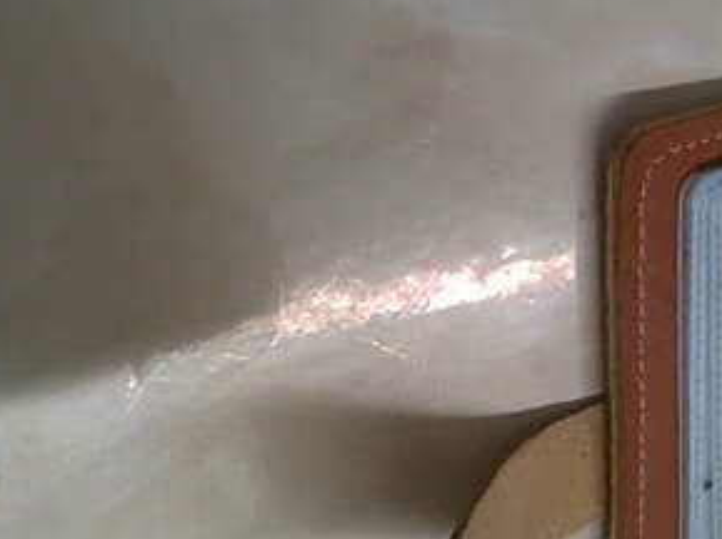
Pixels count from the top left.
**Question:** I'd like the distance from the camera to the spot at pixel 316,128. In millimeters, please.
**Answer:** approximately 110 mm

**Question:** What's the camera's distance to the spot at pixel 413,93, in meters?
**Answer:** approximately 0.112 m

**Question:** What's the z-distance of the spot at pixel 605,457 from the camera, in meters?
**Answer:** approximately 0.142 m

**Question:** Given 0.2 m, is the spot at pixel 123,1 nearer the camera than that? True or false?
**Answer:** true

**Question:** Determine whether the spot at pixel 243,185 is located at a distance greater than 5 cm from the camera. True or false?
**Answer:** true

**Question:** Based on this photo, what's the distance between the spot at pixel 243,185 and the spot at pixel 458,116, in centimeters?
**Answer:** approximately 2.6 cm

